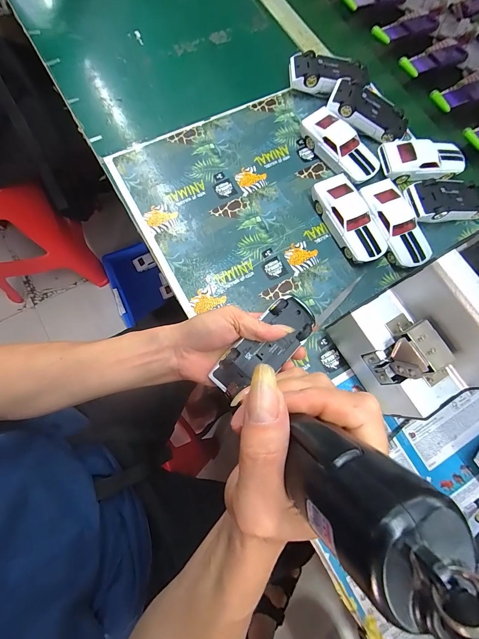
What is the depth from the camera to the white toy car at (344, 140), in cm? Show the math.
Edges: (308, 115), (371, 178)
Actual size across the line of sight ≈ 13.0 cm
Size in pixels = √((371 - 308)² + (178 - 115)²) = 89 px
Focal length ≈ 290 px
Depth = focal length × actual size / size in pixels = 290 × 13.0 / 89 = 42.4 cm
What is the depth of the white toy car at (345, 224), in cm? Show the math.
Edges: (323, 180), (376, 259)
Actual size across the line of sight ≈ 13.0 cm
Size in pixels = √((376 - 323)² + (259 - 180)²) = 95 px
Depth = focal length × actual size / size in pixels = 290 × 13.0 / 95 = 39.7 cm
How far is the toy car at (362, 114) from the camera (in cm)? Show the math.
Edges: (334, 87), (402, 138)
Actual size across the line of sight ≈ 12.7 cm
Size in pixels = √((402 - 334)² + (138 - 87)²) = 85 px
Depth = focal length × actual size / size in pixels = 290 × 12.7 / 85 = 43.3 cm
